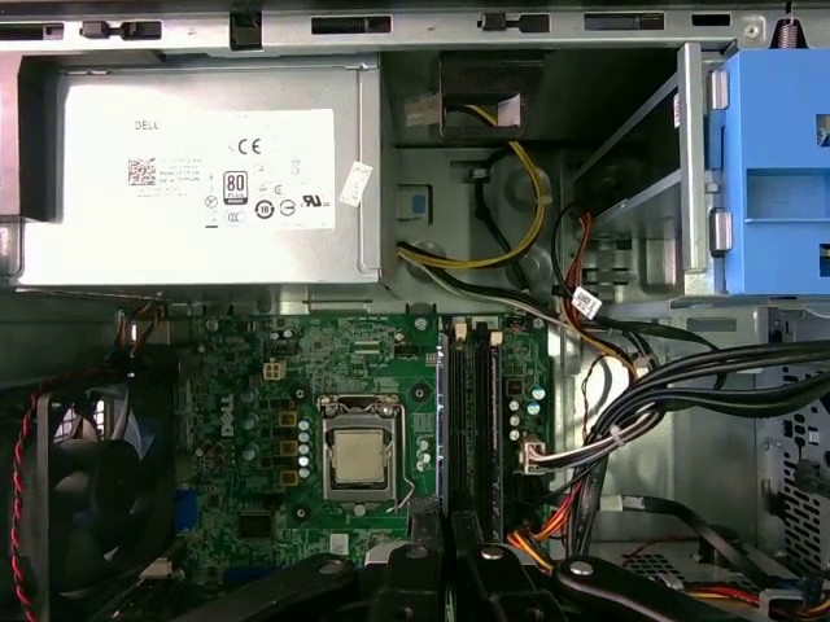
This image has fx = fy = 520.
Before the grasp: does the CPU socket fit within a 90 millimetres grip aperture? yep
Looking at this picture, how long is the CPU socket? 65 millimetres
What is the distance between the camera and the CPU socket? 316 millimetres
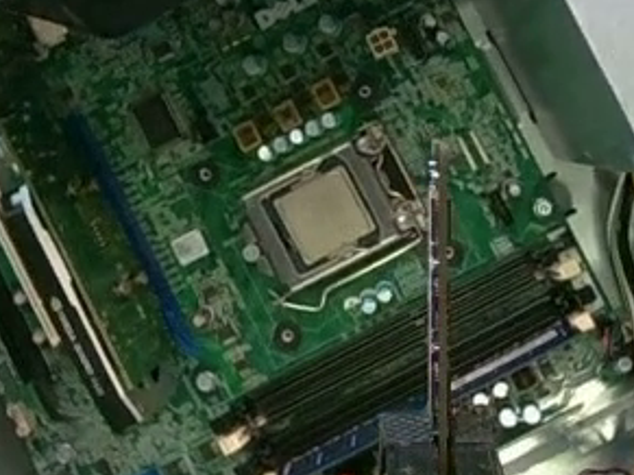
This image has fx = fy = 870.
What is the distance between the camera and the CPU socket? 353 millimetres
